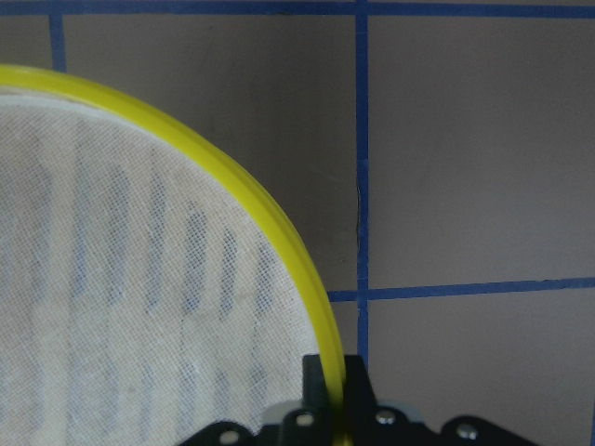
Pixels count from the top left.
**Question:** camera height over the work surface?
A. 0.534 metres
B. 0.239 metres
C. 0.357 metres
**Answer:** C

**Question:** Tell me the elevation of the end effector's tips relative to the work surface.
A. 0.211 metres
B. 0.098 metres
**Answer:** A

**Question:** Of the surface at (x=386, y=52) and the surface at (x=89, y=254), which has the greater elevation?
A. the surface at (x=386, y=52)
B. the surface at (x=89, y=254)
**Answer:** B

